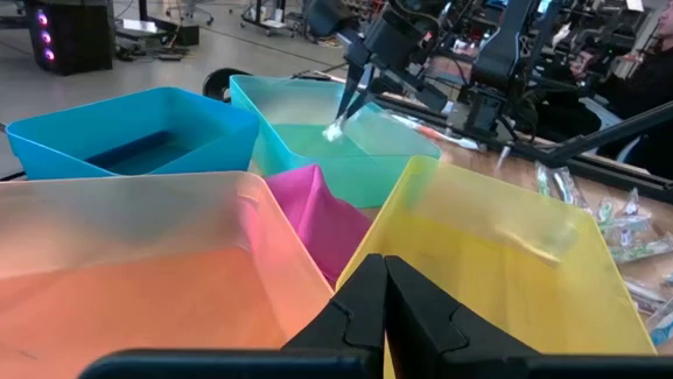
The yellow bin at (506, 245), relative to the gripper: left side or right side?
=> right
What's the distance from my viewpoint to the yellow bin at (506, 245), in cm? Number only.
=> 46.5
How far must the arm move sideways so the gripper is aligned with the orange bin at (137, 261), in cm?
=> left: 18.7
Quick check: fingertips to the orange bin at (137, 261), along the approach axis, how far, in cm? Number only.
=> 18.3
